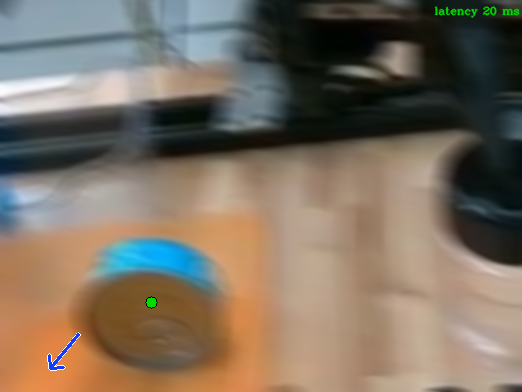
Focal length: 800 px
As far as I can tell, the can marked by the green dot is 50.2 centimetres from the camera.
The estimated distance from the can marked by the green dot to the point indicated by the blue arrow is 10.4 centimetres.
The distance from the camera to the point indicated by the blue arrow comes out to 55.7 centimetres.
